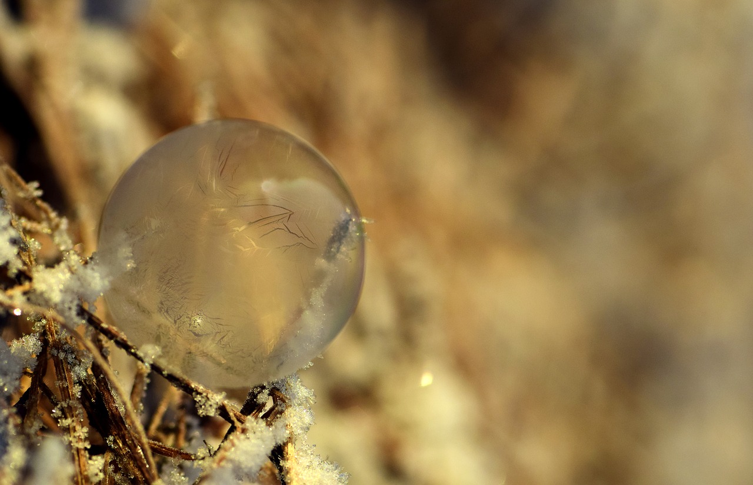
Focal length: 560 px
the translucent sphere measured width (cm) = 3.5
